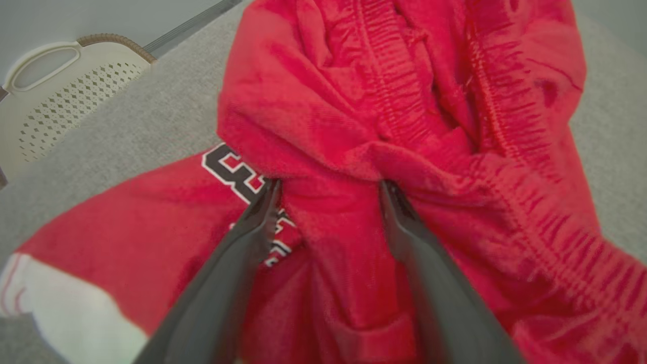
the spot at pixel (592, 120) / the spot at pixel (143, 25) distance (cm):
61.3
the spot at pixel (109, 112) depth (from camera) (cm):
11.6
measured depth of the spot at pixel (75, 149) (cm):
10.8
greater camera distance (the spot at pixel (592, 120), the spot at pixel (150, 15)):
spot at pixel (150, 15)
extra depth of the spot at pixel (143, 25) over the spot at pixel (77, 154) (cm):
32.8
the spot at pixel (591, 162) camera depth (cm):
10.9
distance the spot at pixel (77, 154) to the spot at pixel (75, 149) (cm):
0.3
